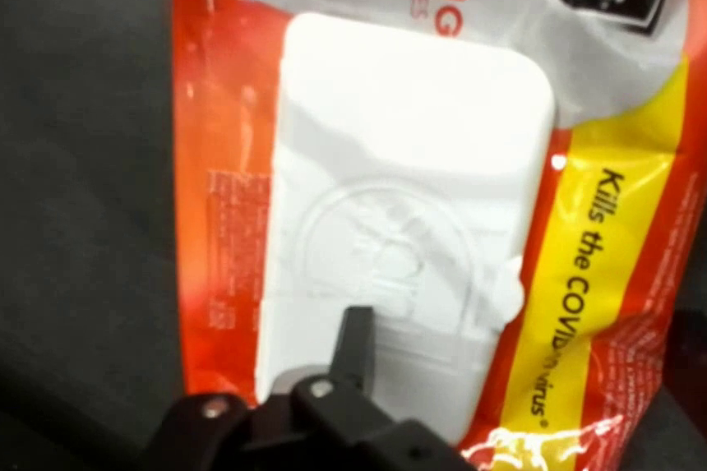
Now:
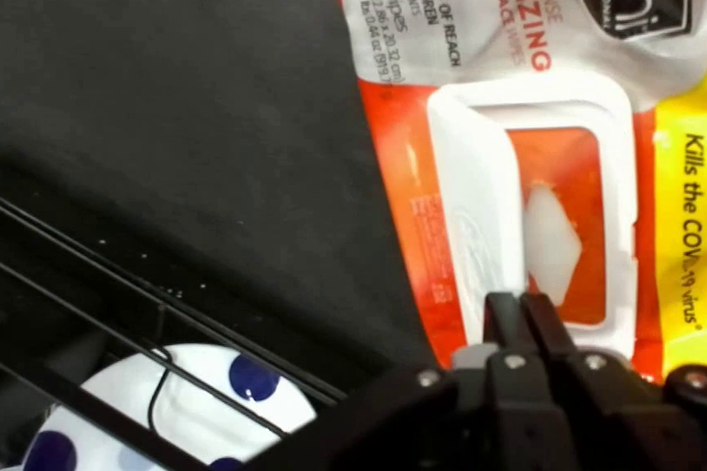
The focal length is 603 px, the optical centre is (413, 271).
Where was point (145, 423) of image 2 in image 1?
out of view
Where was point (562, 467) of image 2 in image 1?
on the gripper
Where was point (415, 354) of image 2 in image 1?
[132, 419]
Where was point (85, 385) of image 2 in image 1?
out of view
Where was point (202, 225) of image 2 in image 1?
out of view
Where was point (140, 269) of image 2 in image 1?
out of view
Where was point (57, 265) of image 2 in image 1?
out of view
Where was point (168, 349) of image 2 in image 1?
out of view
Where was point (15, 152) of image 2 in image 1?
out of view
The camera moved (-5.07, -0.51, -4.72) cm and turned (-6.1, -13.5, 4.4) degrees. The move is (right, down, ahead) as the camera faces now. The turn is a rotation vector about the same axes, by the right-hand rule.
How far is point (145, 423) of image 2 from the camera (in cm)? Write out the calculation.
In image 1: out of view, so can't triangulate
Estimated depth ≈ 30.1 cm
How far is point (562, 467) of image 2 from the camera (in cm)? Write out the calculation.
In image 1: it moves with the camera, so can't triangulate
Estimated depth ≈ 8.8 cm
